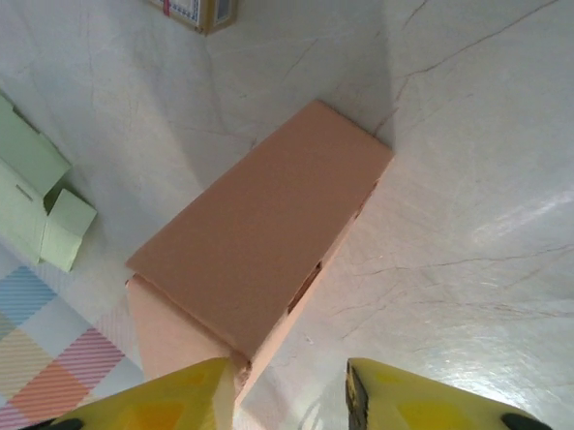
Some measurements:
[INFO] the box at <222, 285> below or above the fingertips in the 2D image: above
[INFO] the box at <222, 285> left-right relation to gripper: left
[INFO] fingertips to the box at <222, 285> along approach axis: 16mm
